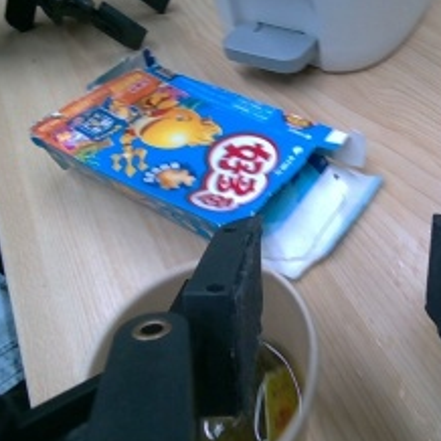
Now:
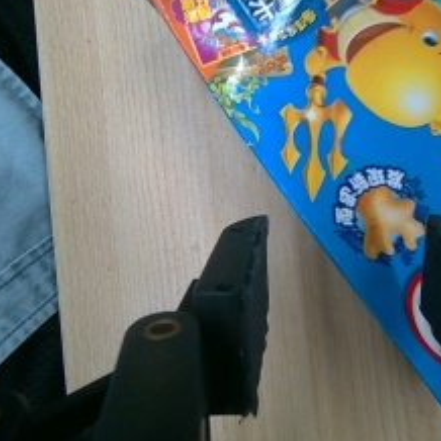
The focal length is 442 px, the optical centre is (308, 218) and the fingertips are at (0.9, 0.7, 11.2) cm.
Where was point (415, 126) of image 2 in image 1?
[180, 146]
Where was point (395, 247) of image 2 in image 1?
[179, 185]
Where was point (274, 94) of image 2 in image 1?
[106, 152]
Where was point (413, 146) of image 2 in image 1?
[181, 152]
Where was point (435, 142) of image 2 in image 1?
[192, 148]
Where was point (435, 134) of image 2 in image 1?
[191, 146]
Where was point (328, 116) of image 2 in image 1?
[135, 154]
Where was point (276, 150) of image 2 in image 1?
[109, 167]
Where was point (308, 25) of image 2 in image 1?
[119, 129]
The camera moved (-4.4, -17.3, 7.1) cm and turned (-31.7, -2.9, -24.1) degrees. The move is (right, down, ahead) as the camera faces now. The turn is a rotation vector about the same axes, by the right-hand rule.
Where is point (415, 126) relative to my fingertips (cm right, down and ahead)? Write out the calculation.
In image 1: (180, 146)
Lens distortion: small
Without the rotation = (180, 146) rotated by (31.7, 2.9, 24.1) degrees = (281, -219)
Shift in y = -219 - 126 = -345 px
Pixels from centre = -219 - 218 = -437 px
Depth = (focal length * move down - pixels from centre * move ahead) / shift = (442 * (-17.3) - (-437) * 7.1) / (-345) = (-7646.6 - (-3102.7)) / (-345) = -4543.9 / (-345) = 13.2 cm
Right of the camera = (x - centre x) * depth / focal length = (415 - 308) * 13.2 / 442 = 3.2 cm
Down from the camera = (y - centre y) * depth / focal length = (126 - 218) * 13.2 / 442 = -2.7 cm
Offset = (right, down, depth) - fingertips = (3.2, -2.7, 13.2) - (0.9, 0.7, 11.2) = (2.3, -3.4, 2.0) cm
Between the fingers? no
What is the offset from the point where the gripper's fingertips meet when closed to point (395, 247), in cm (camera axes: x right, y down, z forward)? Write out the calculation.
In image 1: (179, 185)
Lens distortion: small
Without the rotation = (179, 185) rotated by (31.7, 2.9, 24.1) degrees = (263, -157)
Shift in y = -157 - 247 = -404 px
Pixels from centre = -157 - 218 = -375 px
Depth = (focal length * move down - pixels from centre * move ahead) / shift = (442 * (-17.3) - (-375) * 7.1) / (-404) = (-7646.6 - (-2662.5)) / (-404) = -4984.1 / (-404) = 12.3 cm
Right of the camera = (x - centre x) * depth / focal length = (395 - 308) * 12.3 / 442 = 2.4 cm
Down from the camera = (y - centre y) * depth / focal length = (247 - 218) * 12.3 / 442 = 0.8 cm
Offset = (right, down, depth) - fingertips = (2.4, 0.8, 12.3) - (0.9, 0.7, 11.2) = (1.5, 0.1, 1.1) cm
Between the fingers? maybe
